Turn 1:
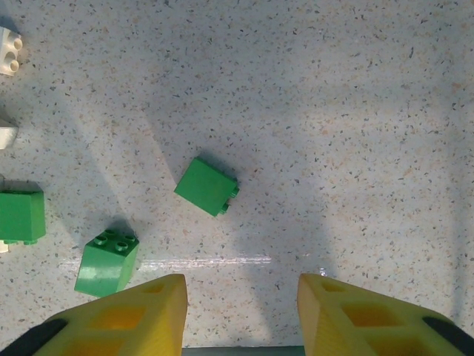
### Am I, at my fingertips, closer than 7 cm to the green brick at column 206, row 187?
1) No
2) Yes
1)

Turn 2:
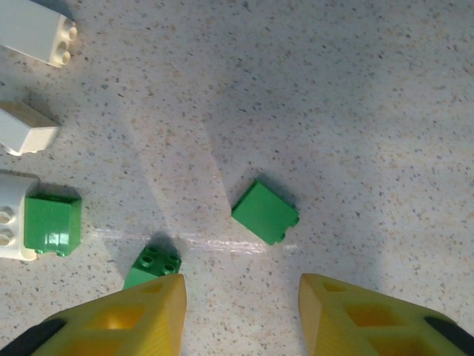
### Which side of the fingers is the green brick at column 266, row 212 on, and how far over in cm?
Right by 1.8 cm

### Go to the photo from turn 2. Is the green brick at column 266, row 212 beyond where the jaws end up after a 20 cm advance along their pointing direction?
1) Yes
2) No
2)

